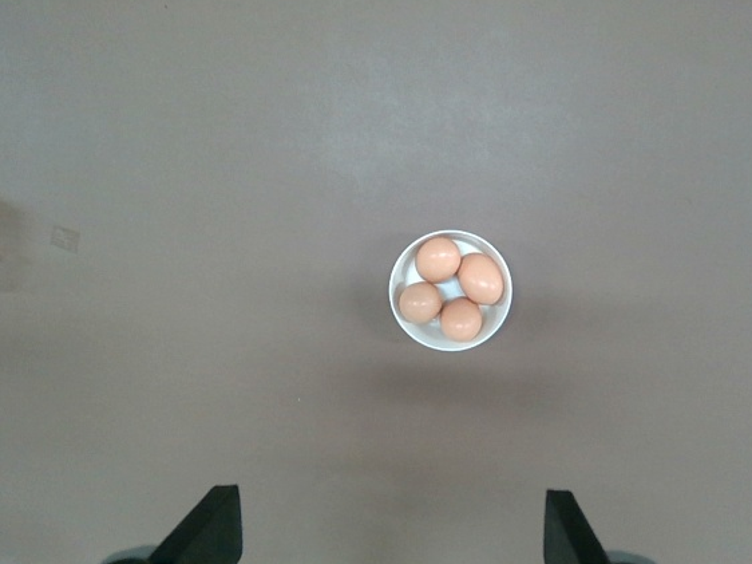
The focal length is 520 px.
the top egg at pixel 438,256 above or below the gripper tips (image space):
above
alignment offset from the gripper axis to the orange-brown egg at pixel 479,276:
right: 2.4 inches and up: 2.1 inches
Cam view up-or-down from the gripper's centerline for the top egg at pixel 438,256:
up
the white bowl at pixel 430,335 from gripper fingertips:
14.2 inches
